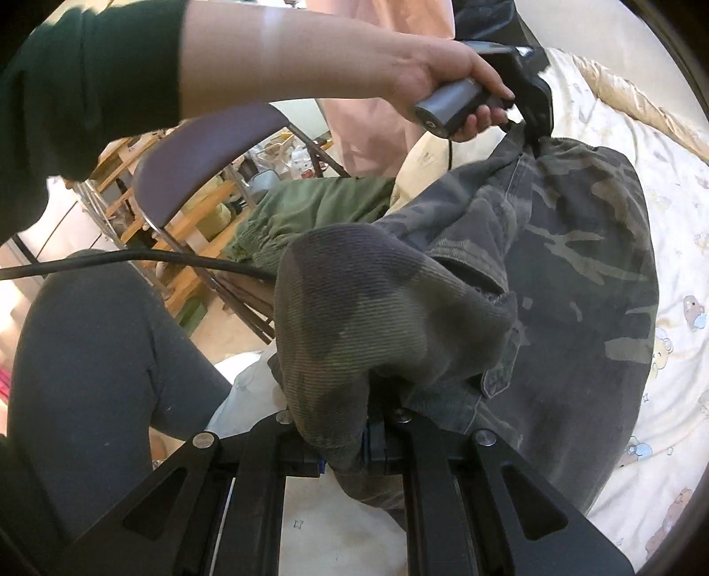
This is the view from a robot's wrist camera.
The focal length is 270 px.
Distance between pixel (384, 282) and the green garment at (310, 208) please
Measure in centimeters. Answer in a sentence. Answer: The real-world distance between pixel (384, 282) and the green garment at (310, 208) is approximately 40.7 cm.
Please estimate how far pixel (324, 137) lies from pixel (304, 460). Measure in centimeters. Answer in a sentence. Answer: The Euclidean distance from pixel (324, 137) to pixel (304, 460) measures 270.6 cm.
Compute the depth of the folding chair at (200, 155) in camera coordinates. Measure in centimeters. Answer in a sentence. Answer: The folding chair at (200, 155) lies at roughly 51.3 cm from the camera.
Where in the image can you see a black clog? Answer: I'd need a view that shows the black clog, and this one doesn't.
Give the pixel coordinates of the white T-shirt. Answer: I can't see the white T-shirt here.
